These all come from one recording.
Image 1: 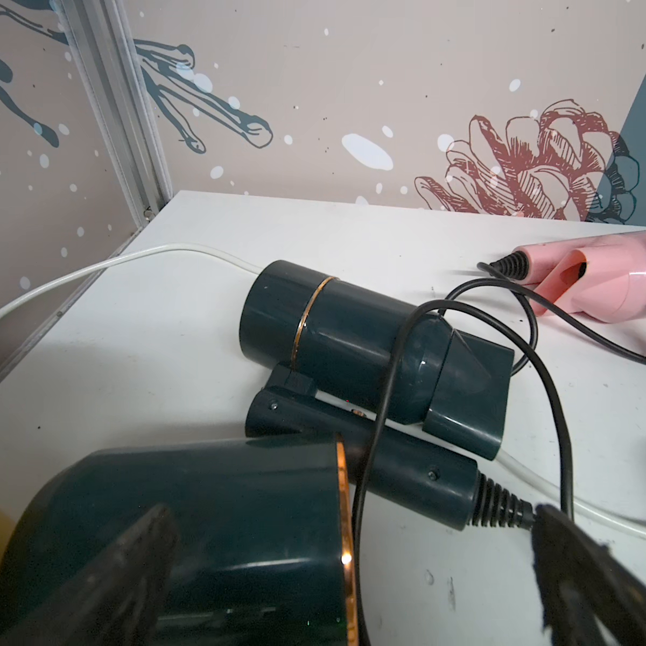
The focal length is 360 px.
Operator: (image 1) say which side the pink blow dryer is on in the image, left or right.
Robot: right
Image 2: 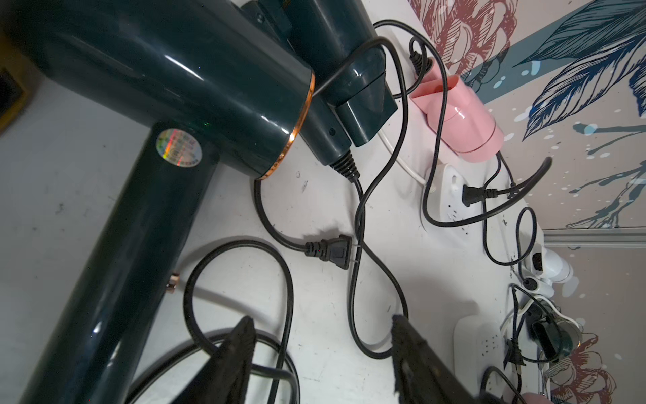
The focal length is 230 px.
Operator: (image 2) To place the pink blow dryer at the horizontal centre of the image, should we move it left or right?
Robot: left
